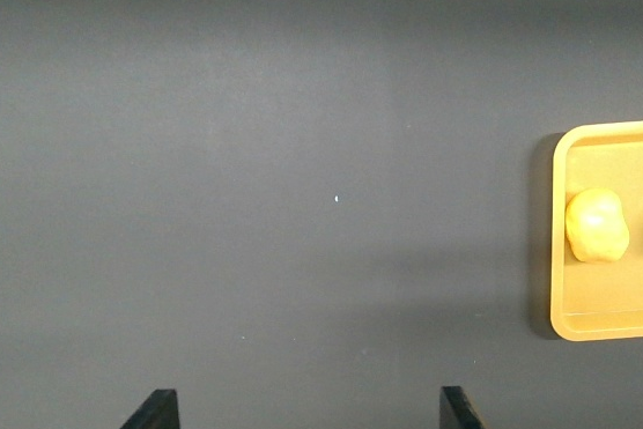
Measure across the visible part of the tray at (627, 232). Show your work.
True size: about 26.1 cm
Edges: (627, 123), (627, 337)
Size in pixels = 337 - 123 = 214 px
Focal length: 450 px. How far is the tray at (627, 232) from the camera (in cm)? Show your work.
Distance = focal length * true size / size in pixels = 450 * 26.1 / 214 = 54.9 cm
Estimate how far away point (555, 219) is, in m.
0.527
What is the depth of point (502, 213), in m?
0.555
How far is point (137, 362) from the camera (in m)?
0.598
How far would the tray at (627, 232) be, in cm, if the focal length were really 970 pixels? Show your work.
Distance = focal length * true size / size in pixels = 970 * 26.1 / 214 = 118.3 cm
